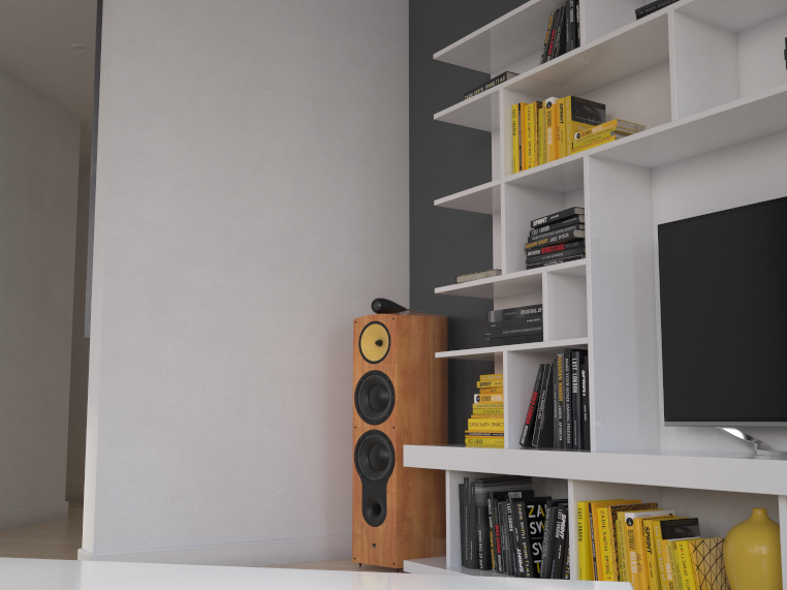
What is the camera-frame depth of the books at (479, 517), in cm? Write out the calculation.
Edge pixels: (489, 476), (489, 569)
True size across the line of sight ~ 33.1 cm
Size in the image = 569 - 476 = 93 px
Focal length ~ 920 px
Distance from the camera = focal length * true size / size in the image = 920 * 33.1 / 93 = 327.4 cm
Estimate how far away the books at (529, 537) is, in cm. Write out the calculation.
Edge pixels: (527, 498), (517, 576)
True size across the line of sight ~ 26.6 cm
Size in the image = sqrt((527 - 517)**2 + (576 - 498)**2) = 79 px
Distance from the camera = focal length * true size / size in the image = 920 * 26.6 / 79 = 309.8 cm
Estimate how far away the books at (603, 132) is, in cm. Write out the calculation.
Edge pixels: (574, 135), (643, 126)
True size across the line of sight ~ 23.0 cm
Size in the image = sqrt((643 - 574)**2 + (135 - 126)**2) = 70 px
Distance from the camera = focal length * true size / size in the image = 920 * 23.0 / 70 = 302.3 cm
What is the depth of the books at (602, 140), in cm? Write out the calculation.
Edge pixels: (572, 148), (632, 131)
True size across the line of sight ~ 20.7 cm
Size in the image = sqrt((632 - 572)**2 + (148 - 131)**2) = 62 px
Distance from the camera = focal length * true size / size in the image = 920 * 20.7 / 62 = 307.2 cm
